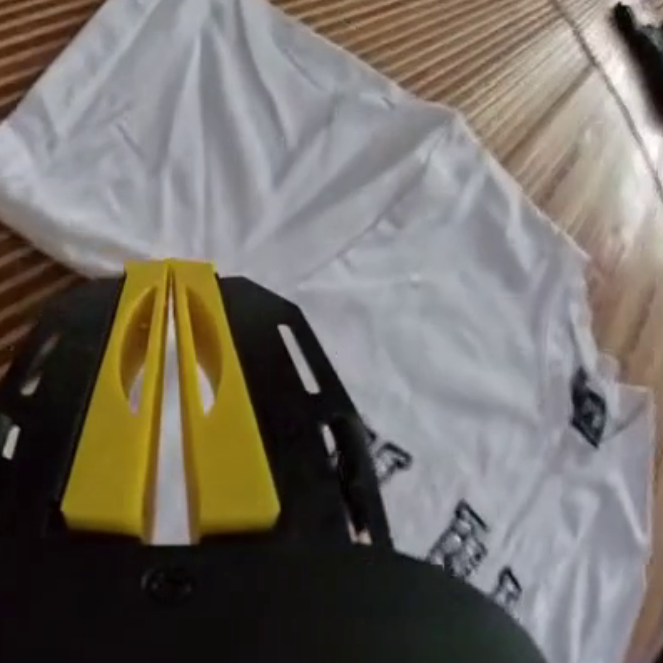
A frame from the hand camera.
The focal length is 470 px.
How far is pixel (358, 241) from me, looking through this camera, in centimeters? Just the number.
37.7
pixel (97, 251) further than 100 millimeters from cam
Yes.
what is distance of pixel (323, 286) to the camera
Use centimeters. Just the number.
35.1
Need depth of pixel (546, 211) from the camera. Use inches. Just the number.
21.4
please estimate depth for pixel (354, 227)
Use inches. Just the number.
14.8
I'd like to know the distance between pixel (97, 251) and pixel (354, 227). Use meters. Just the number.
0.203
